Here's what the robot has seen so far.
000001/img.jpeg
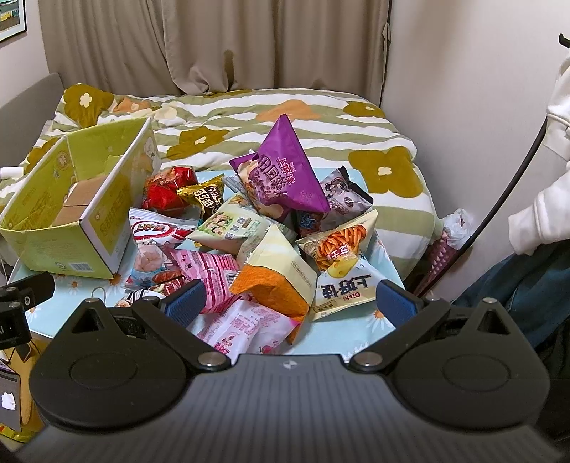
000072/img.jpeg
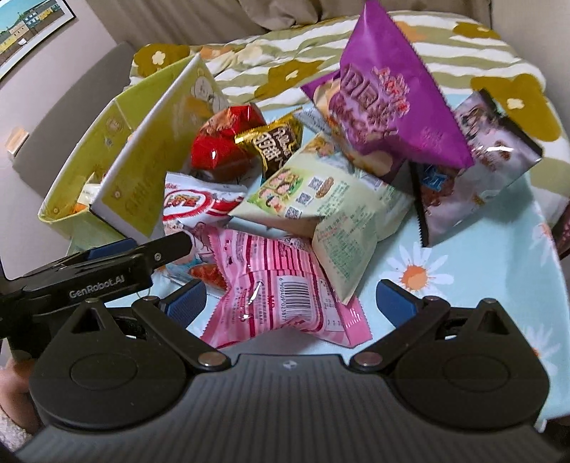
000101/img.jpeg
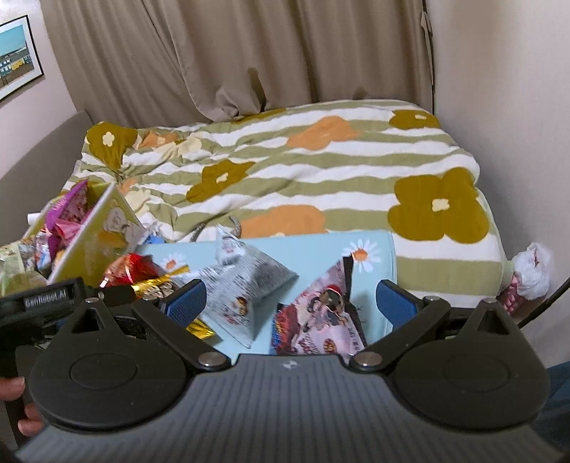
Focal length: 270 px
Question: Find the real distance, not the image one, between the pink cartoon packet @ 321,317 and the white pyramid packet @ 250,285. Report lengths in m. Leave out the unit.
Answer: 0.093

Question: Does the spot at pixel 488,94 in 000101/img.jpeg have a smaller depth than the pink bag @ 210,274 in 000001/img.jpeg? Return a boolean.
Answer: false

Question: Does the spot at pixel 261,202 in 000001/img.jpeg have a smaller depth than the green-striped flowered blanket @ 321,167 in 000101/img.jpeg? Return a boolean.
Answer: true

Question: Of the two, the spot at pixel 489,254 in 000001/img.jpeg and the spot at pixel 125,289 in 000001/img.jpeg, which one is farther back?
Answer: spot at pixel 489,254 in 000001/img.jpeg

